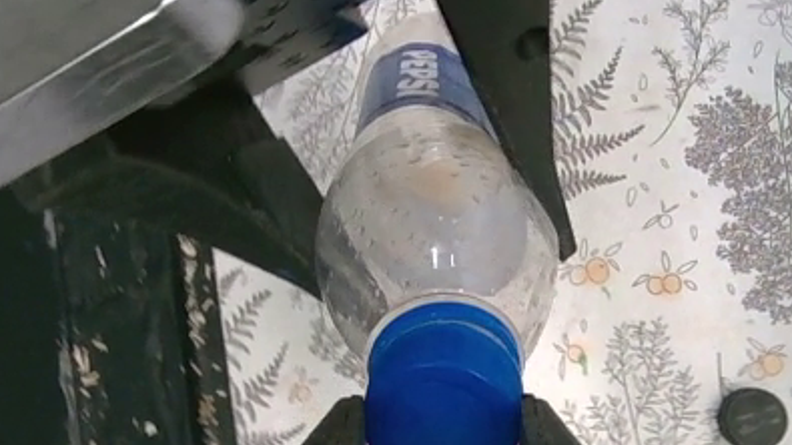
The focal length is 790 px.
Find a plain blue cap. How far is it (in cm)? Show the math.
Location: (446, 379)
Endpoints: (365, 395), (522, 395)
Apparent size = 522 - 365 = 157 px
Real size ≈ 2.8 cm
Distance = focal length · real size / apparent size = 790 · 2.8 / 157 = 14.1 cm
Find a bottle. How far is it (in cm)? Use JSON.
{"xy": [438, 253], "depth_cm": 16.7}
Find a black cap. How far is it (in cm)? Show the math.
Location: (754, 415)
Endpoints: (718, 419), (786, 419)
Apparent size = 786 - 718 = 68 px
Real size ≈ 3.1 cm
Distance = focal length · real size / apparent size = 790 · 3.1 / 68 = 36.0 cm
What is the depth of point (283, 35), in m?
0.168
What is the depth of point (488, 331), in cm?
14.9
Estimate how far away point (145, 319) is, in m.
0.425
